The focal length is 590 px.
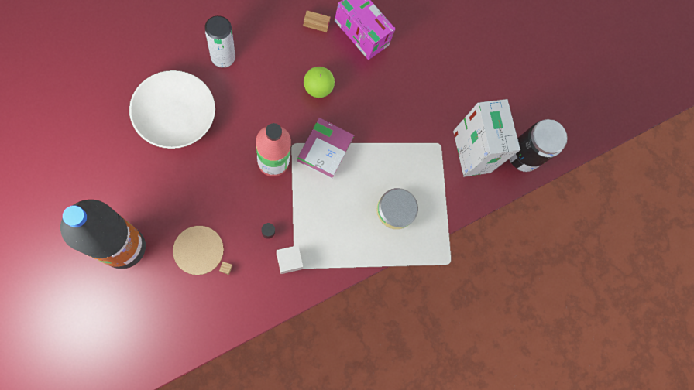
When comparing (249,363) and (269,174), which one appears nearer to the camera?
(269,174)

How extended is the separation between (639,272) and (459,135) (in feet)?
4.607

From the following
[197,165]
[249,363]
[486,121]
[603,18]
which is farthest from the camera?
[249,363]

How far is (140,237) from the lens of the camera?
1.156 metres

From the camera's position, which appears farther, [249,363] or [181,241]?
[249,363]

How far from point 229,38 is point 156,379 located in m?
0.689

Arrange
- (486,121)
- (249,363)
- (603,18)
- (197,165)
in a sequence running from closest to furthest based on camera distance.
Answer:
(486,121) → (197,165) → (603,18) → (249,363)

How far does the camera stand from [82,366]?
112.7 centimetres

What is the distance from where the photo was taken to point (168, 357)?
114.9cm

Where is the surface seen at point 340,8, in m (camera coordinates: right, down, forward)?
(-0.015, -0.411, 1.305)

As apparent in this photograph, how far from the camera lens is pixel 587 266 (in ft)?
7.475

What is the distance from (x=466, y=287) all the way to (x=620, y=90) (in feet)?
3.294

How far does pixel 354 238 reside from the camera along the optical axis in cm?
125.1

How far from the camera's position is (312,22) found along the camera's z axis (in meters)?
1.336

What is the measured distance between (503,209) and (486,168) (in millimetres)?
1073

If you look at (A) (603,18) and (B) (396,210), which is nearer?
(B) (396,210)

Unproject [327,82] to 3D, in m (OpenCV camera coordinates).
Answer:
(-0.042, -0.242, 1.268)

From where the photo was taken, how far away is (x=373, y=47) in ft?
4.272

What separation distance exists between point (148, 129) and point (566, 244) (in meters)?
1.680

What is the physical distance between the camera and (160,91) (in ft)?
4.134

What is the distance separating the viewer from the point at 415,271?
2190 mm

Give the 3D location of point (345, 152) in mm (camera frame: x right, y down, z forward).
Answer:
(-3, -92, 1294)

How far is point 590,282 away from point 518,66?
1.199 m
